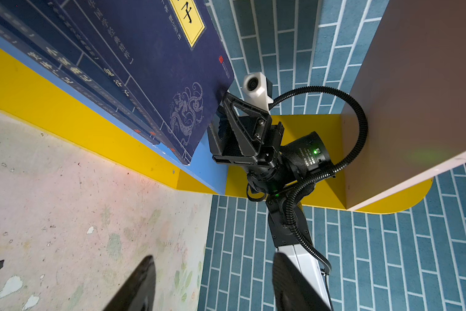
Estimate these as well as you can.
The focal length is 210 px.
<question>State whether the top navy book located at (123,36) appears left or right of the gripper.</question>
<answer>Left</answer>
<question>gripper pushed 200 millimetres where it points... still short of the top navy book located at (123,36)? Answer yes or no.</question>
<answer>No</answer>
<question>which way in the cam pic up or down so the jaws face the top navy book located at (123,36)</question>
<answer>Up</answer>
